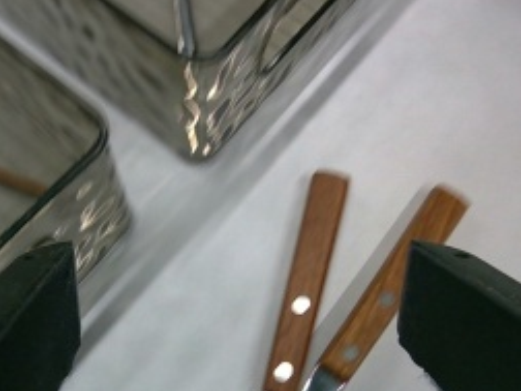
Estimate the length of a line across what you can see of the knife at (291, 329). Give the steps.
Real size ≈ 1.4 cm
Edge pixels: (277, 326), (311, 334)
Apparent size = √((311 − 277)² + (334 − 326)²) = 35 px
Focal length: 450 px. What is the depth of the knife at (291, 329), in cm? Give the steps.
Depth = focal length × real size ÷ apparent size = 450 × 1.4 ÷ 35 = 18.0 cm
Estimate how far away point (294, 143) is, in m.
0.213
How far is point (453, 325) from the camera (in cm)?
8.1
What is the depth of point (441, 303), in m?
0.084
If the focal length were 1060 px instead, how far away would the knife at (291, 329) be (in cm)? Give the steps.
Depth = focal length × real size ÷ apparent size = 1060 × 1.4 ÷ 35 = 42.4 cm
